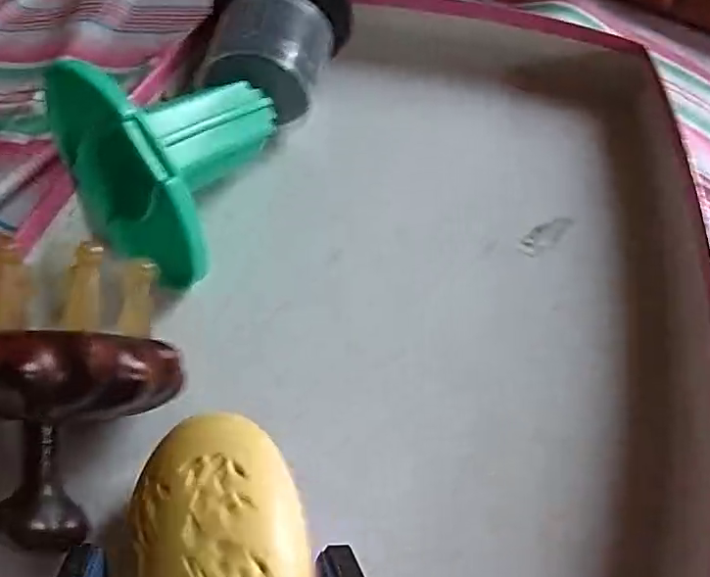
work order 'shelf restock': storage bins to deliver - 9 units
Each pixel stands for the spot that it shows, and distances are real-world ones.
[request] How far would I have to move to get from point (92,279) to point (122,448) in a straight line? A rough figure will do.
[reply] Close to 5cm.
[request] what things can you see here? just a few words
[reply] green plastic piece, yellow egg-shaped object, brown stand with pale pegs, grey cylinder, shallow box, striped cloth
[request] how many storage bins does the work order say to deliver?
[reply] the work order says to deliver 9 units.
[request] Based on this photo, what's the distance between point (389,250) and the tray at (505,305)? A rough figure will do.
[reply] It's about 4cm.
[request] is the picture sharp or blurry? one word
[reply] blurry
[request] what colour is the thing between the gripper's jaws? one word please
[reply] yellow
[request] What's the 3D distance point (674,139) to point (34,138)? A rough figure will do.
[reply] Straight line: 26cm.
